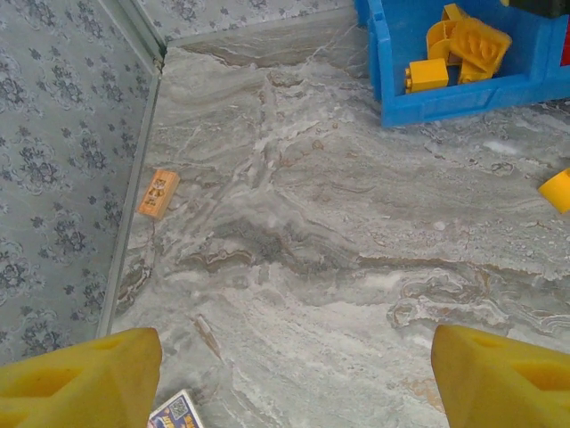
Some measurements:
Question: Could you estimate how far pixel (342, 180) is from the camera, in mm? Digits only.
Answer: 399

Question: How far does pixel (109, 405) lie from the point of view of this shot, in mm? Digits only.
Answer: 70

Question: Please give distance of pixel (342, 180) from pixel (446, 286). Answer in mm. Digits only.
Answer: 155

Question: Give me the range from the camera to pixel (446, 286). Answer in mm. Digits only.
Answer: 331

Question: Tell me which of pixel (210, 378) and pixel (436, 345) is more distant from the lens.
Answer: pixel (210, 378)

